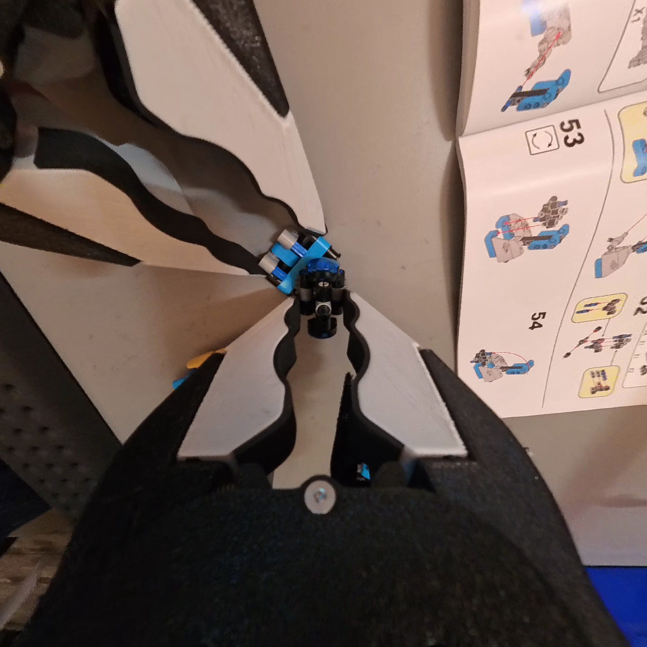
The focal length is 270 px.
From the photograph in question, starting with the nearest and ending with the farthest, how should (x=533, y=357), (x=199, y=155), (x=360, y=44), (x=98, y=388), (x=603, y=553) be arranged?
(x=360, y=44), (x=199, y=155), (x=533, y=357), (x=98, y=388), (x=603, y=553)

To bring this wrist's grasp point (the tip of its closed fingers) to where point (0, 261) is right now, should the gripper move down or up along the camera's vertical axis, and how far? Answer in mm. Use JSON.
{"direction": "up", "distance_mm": 24}

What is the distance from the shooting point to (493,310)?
0.157 meters

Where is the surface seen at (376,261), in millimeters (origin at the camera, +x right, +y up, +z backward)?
(30, 35, -155)

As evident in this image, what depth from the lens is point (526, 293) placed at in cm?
14.9

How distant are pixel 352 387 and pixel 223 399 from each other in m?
0.037

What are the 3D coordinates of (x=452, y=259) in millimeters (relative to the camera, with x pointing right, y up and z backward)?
(72, 35, -152)

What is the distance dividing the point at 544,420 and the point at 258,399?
8.84 inches

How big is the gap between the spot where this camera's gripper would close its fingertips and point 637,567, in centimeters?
43.9

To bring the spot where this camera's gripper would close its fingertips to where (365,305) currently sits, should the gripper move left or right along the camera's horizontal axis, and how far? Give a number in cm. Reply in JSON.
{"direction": "right", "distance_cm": 1.9}

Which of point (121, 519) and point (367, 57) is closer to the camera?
point (121, 519)

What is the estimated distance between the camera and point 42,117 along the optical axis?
0.079 m

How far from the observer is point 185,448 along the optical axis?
64mm

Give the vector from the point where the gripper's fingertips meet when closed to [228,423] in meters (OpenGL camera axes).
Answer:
(-0.024, -0.041, 0.083)

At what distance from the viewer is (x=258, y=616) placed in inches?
1.52

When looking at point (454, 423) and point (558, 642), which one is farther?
point (454, 423)

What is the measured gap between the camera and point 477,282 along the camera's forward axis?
147 millimetres

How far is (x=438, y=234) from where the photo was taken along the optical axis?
0.479ft

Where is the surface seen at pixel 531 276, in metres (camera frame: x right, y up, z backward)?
(0.110, 0.025, -0.143)

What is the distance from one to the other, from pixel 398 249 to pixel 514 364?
4.34 inches

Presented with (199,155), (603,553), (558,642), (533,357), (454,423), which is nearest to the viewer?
(558,642)

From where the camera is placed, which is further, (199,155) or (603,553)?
(603,553)

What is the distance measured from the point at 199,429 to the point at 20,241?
8.2cm

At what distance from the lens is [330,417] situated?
21.4 centimetres

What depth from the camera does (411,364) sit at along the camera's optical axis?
0.088m

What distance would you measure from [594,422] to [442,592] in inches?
9.46

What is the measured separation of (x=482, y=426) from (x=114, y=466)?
3.44 inches
